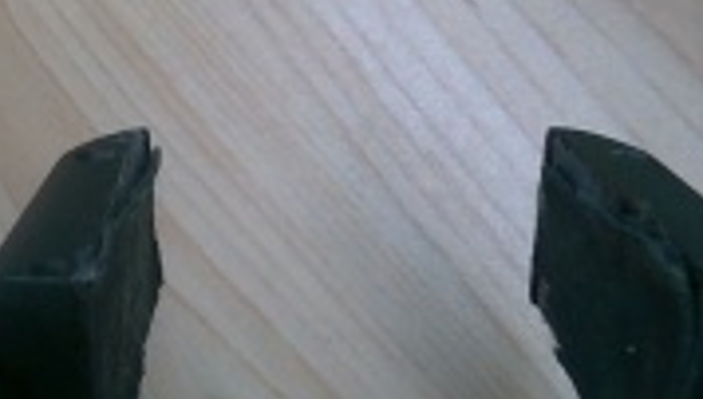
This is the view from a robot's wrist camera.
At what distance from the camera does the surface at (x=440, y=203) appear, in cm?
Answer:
That's 15.0 cm.
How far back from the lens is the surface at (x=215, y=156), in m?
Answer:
Roughly 0.158 m.
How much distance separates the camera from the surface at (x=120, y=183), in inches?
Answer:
Roughly 3.4 in from the viewpoint.
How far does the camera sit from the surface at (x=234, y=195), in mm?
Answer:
It's 155 mm away.
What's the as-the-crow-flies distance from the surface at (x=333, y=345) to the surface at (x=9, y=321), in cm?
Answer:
Roughly 8.1 cm.
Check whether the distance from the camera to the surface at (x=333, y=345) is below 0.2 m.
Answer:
yes
